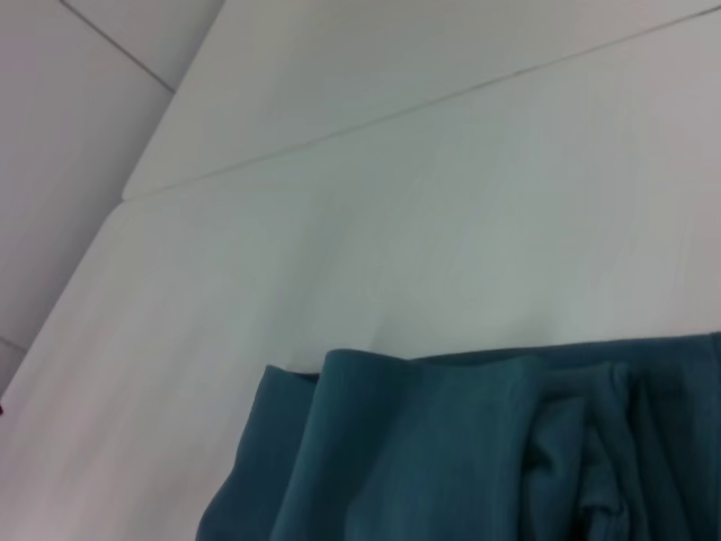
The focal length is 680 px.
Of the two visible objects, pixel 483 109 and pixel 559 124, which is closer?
pixel 559 124

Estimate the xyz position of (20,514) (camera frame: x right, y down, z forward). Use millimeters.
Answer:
(-294, 205, 583)

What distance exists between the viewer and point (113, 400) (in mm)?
575

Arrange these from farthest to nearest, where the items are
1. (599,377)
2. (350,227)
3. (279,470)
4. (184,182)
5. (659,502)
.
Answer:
(184,182)
(350,227)
(279,470)
(599,377)
(659,502)

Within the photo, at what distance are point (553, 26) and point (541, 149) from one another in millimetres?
104

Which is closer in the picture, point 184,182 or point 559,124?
point 559,124

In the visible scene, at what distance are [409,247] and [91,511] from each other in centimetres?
30.9

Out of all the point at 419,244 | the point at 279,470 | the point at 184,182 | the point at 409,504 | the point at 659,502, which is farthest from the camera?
the point at 184,182

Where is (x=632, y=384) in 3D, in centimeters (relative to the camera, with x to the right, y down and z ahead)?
(9.8, 4.1, 25.3)

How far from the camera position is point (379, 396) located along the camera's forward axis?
0.32 metres

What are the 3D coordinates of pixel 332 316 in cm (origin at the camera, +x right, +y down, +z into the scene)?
(-2.2, 2.7, 43.0)

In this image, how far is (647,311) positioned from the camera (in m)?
0.29

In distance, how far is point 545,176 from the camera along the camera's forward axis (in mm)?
369

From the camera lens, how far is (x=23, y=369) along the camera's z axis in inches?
30.37

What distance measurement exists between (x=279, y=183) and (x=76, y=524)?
12.04 inches

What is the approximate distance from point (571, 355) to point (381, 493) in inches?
4.09

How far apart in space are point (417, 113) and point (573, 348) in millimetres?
253

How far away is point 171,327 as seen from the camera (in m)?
0.57

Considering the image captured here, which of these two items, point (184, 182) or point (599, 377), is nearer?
point (599, 377)

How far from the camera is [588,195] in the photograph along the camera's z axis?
341 mm

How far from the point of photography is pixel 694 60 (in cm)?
34.1

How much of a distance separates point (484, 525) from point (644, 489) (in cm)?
6.4

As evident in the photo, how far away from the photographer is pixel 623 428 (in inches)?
9.59
